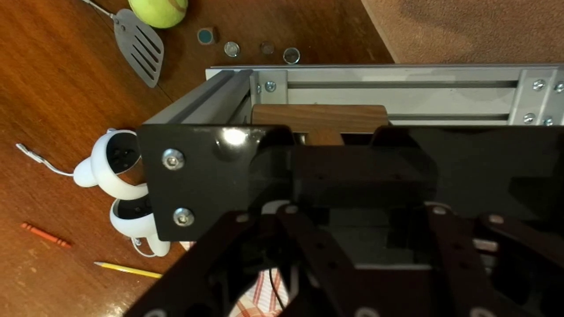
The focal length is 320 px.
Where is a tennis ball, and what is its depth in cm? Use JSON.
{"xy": [161, 13], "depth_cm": 35.5}
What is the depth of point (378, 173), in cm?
13.9
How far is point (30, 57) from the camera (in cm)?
43.2
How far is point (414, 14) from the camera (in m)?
0.391
